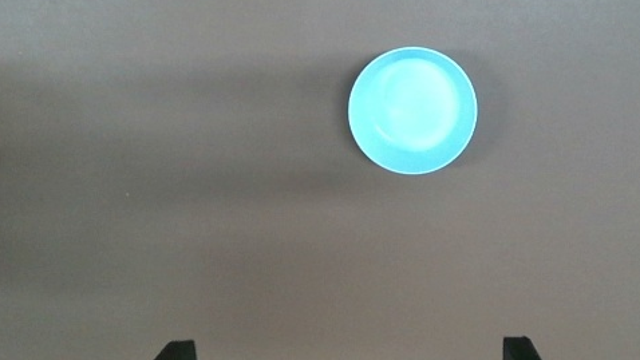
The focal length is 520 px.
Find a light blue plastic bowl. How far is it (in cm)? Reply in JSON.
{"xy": [413, 102], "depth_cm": 51.2}
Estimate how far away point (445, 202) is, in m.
0.54
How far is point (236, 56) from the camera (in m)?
0.52
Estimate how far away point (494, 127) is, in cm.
52.0
